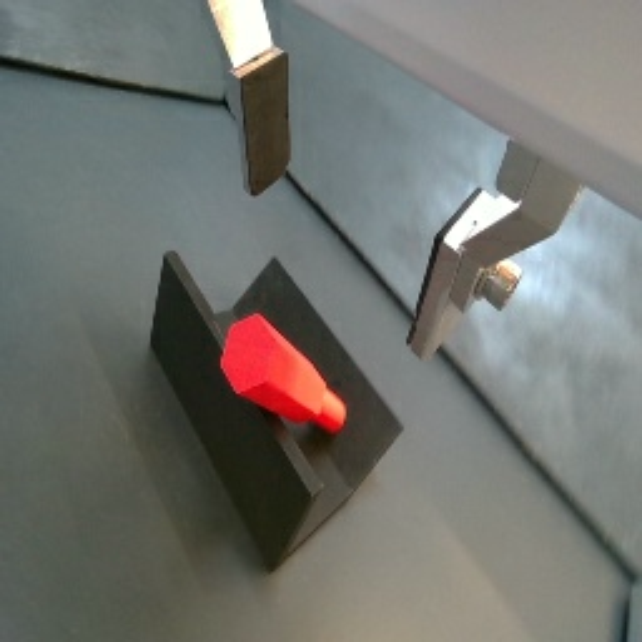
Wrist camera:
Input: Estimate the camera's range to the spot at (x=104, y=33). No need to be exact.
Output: Maybe 0.39 metres.
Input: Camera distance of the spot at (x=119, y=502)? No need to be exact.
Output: It's roughly 0.17 metres from the lens.
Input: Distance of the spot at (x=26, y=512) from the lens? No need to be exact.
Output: About 0.15 metres.
